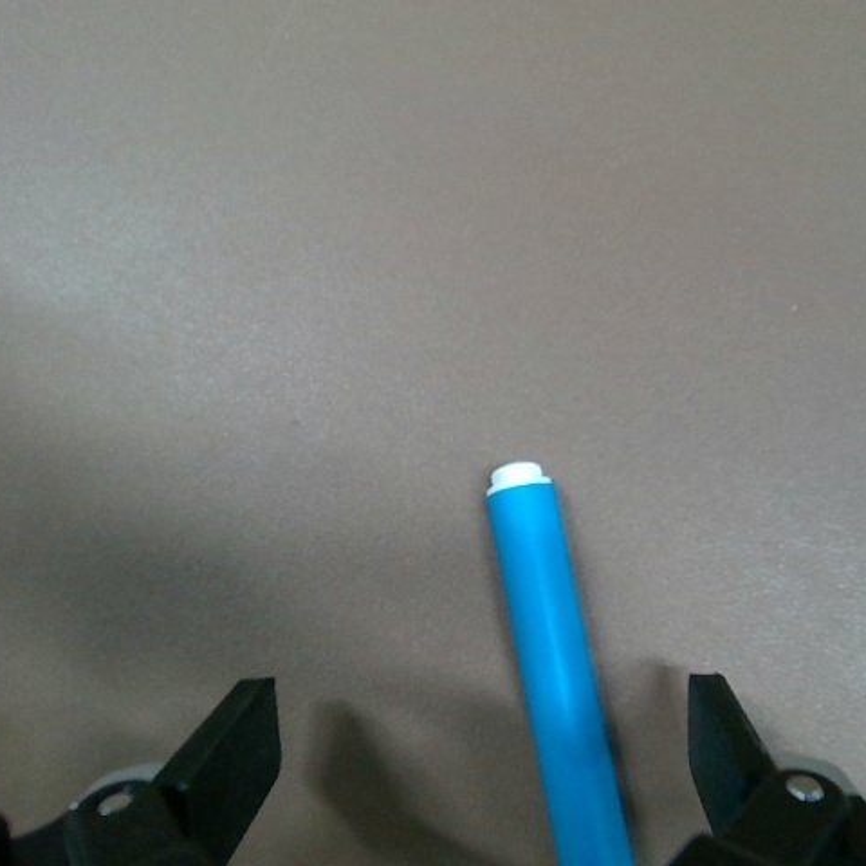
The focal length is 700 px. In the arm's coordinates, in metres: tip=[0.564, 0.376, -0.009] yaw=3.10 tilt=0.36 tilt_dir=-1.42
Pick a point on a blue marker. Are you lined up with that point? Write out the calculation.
Blue marker: pixel (580, 780)
Where the gripper would land: (483, 690)
Error right in the picture: about 0.023 m
Error up in the picture: about -0.016 m
Picture right, in the arm's axes = (cos(yaw), sin(yaw)) = (cos(3.10), sin(3.10)) = (-0.999, 0.042)
Picture up, in the arm's axes = (-sin(yaw), cos(yaw)) = (-0.042, -0.999)
Move = error right * picture right + error up * picture up = 0.023 * (-0.999, 0.042) + (-0.016) * (-0.042, -0.999) = (-0.022, 0.017) m
Goal = tip + move = (0.564, 0.376) + (-0.022, 0.017) = (0.542, 0.393) m
Distance to move = sqrt((-0.022)^2 + 0.017^2) = 0.028 m
Lined up (within 0.02 m)? 0.028 >= 0.02, so no
